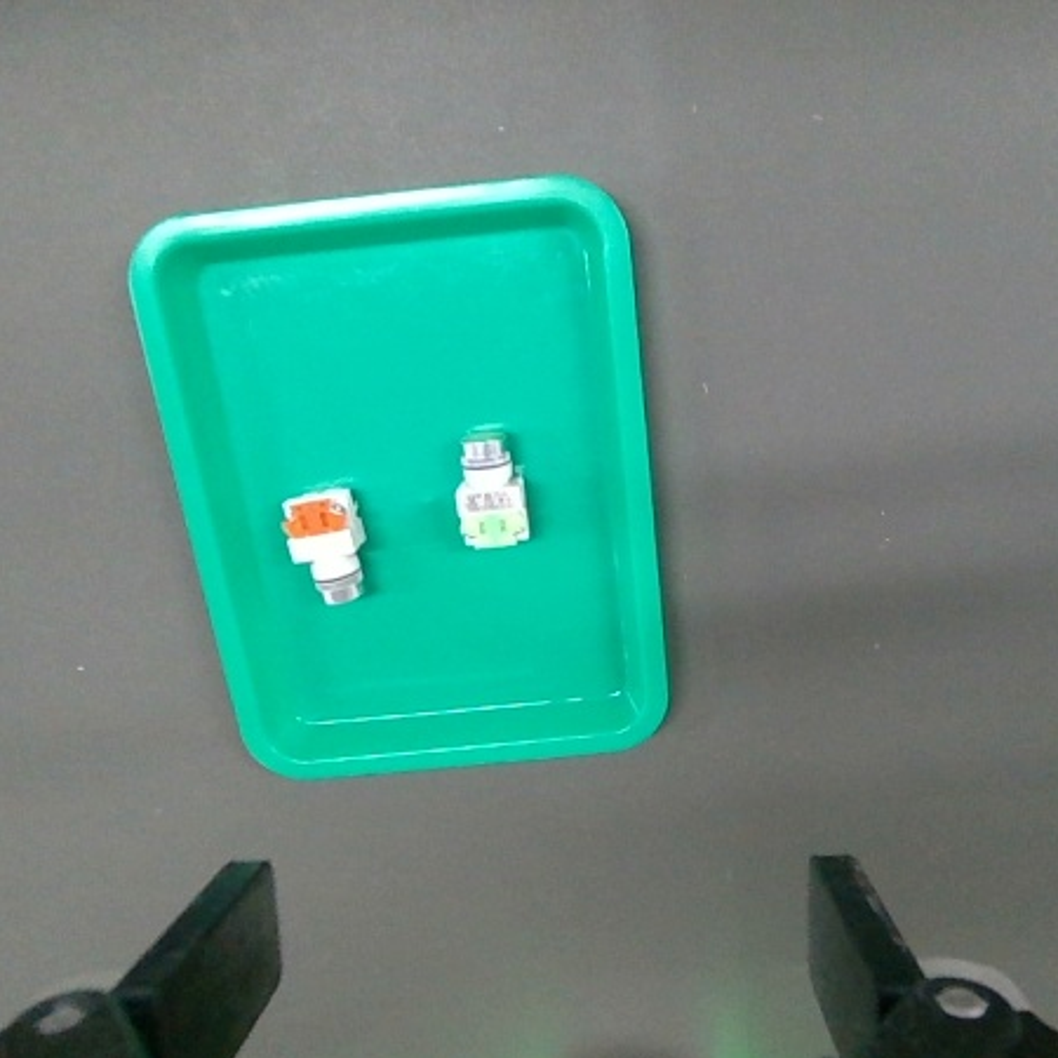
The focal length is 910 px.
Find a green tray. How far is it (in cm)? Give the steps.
Position in the image: (327, 342)
Edges: (373, 198), (434, 768)
Span in pixels = sqrt((434 - 373)**2 + (768 - 198)**2) = 573 px
Actual span ~ 33.1 cm
Distance from the camera = focal length * actual span / span in pixels = 910 * 33.1 / 573 = 52.6 cm
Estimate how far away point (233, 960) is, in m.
0.134
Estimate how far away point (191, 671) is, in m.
0.575
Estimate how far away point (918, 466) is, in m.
0.540
